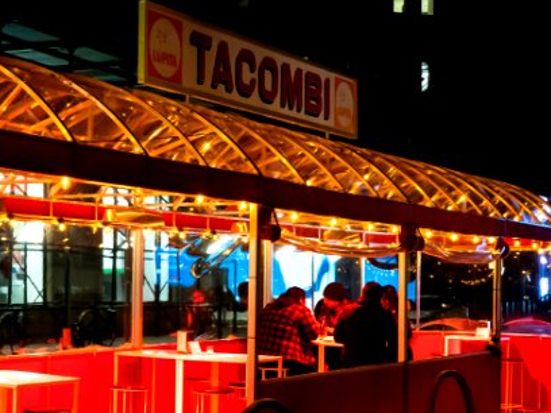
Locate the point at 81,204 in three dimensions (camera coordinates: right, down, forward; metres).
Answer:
(-2.33, -0.03, 13.14)

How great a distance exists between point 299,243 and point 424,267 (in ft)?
71.7

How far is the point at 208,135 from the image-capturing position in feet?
34.7

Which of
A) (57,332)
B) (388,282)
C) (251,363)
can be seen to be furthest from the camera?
(57,332)

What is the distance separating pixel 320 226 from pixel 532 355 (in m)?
4.20

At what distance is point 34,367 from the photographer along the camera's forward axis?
11.4m

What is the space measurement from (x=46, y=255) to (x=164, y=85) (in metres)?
20.9

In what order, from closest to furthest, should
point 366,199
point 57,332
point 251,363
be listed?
1. point 251,363
2. point 366,199
3. point 57,332

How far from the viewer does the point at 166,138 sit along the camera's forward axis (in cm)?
964

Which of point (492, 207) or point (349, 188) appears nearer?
point (349, 188)

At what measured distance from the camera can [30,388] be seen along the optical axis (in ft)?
36.0

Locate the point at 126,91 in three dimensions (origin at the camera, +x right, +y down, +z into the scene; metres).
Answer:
(-1.36, -1.05, 10.06)

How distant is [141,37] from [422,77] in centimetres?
4230

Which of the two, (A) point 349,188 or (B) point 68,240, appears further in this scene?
(B) point 68,240

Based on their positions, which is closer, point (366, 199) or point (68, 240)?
point (366, 199)

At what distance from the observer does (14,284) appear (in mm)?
29917

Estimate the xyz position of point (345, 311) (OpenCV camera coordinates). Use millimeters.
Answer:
(937, 1424, 15112)

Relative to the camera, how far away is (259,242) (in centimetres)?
923

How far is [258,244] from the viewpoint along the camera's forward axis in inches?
360

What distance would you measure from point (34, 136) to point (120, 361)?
6527mm

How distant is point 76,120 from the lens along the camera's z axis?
960cm

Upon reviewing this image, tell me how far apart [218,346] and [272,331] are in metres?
2.78

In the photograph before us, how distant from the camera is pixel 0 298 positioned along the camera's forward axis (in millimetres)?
29706
